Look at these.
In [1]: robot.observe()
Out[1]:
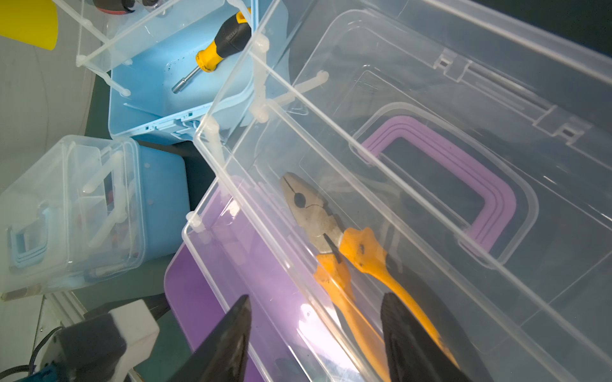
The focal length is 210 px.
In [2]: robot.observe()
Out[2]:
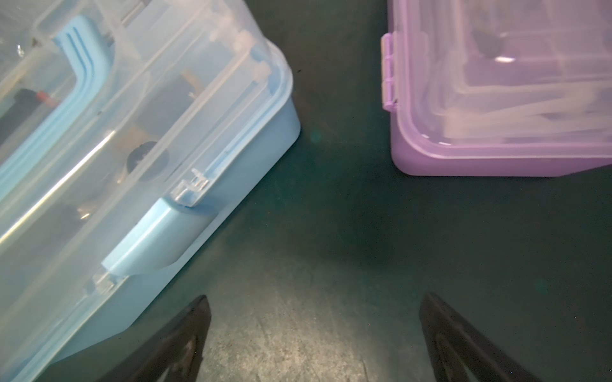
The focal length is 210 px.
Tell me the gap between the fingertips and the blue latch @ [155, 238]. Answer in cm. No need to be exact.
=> 10 cm.
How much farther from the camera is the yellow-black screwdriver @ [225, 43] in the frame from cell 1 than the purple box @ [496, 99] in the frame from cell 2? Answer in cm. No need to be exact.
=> 18 cm.
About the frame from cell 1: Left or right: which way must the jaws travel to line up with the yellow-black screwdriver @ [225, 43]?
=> Left.
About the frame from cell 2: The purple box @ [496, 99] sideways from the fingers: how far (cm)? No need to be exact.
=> Right: 9 cm.
